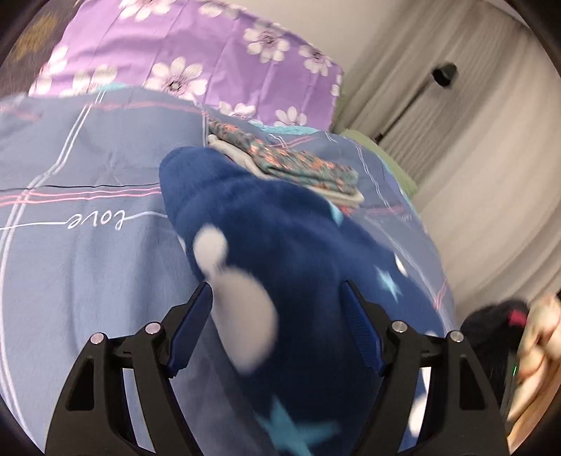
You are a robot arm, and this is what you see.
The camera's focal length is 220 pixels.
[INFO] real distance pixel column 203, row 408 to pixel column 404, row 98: 1507mm
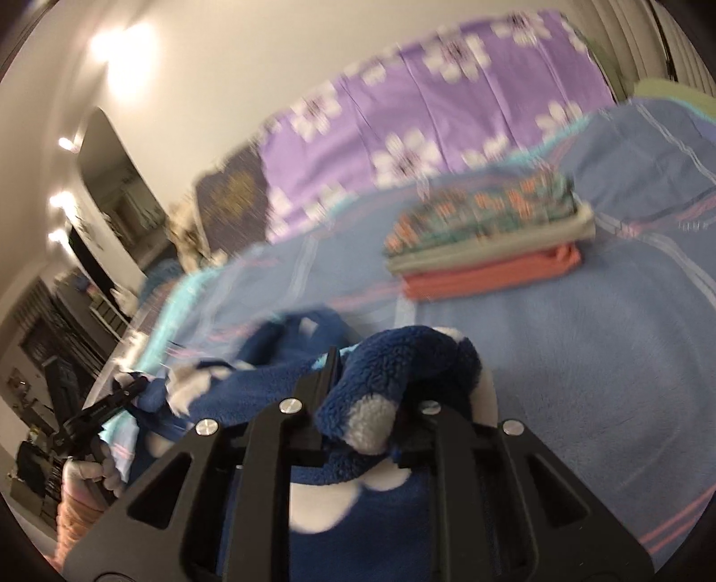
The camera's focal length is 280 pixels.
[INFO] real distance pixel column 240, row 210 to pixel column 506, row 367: 1251mm
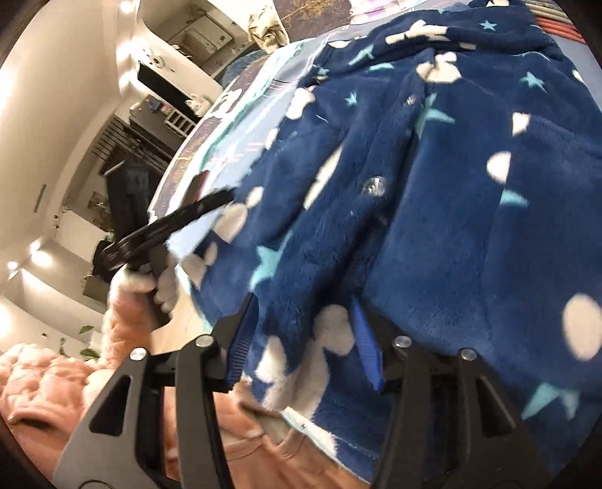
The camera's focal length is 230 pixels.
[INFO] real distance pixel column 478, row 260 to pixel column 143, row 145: 5224mm
